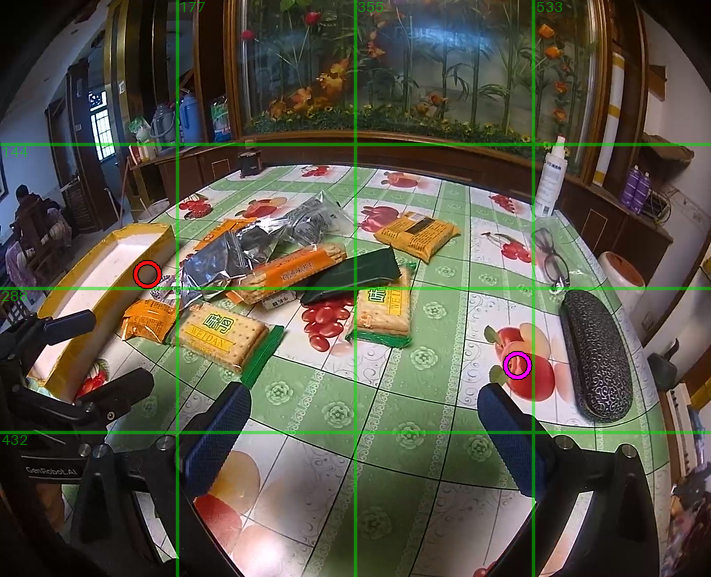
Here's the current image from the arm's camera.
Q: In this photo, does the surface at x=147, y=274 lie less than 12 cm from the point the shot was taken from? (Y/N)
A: N
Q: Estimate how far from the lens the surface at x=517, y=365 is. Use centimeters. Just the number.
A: 20.8
